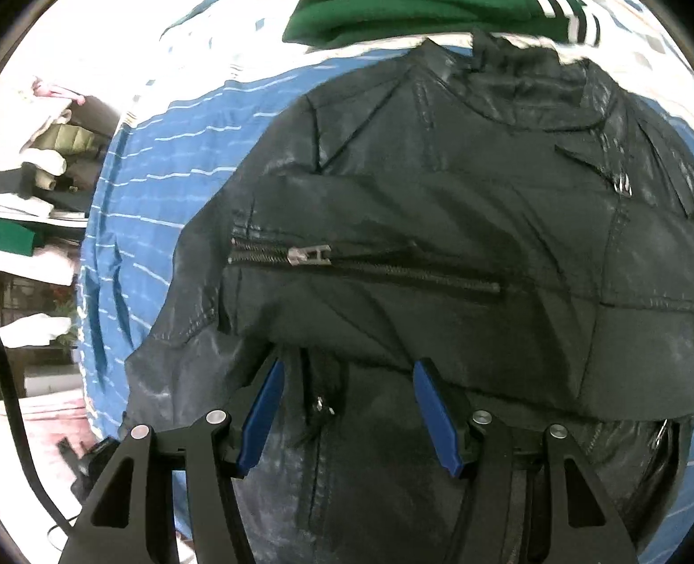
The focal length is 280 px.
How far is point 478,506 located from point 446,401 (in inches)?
1.51

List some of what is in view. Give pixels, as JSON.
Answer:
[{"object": "folded green garment", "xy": [394, 21]}, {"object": "black leather jacket", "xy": [461, 203]}]

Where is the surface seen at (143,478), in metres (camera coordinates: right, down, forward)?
(-0.049, 0.046, 0.041)

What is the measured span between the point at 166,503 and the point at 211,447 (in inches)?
0.93

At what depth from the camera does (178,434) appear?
0.06 meters

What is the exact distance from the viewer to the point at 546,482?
0.140 feet

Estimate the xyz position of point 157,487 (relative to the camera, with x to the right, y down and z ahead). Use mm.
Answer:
(-48, 51, 44)

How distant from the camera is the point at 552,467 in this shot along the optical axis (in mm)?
44

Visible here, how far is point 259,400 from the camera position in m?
0.08

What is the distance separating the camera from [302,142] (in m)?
0.18

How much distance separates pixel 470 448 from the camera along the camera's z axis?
0.200 feet

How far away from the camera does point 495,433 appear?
0.200 ft

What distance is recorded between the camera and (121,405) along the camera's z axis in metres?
0.31
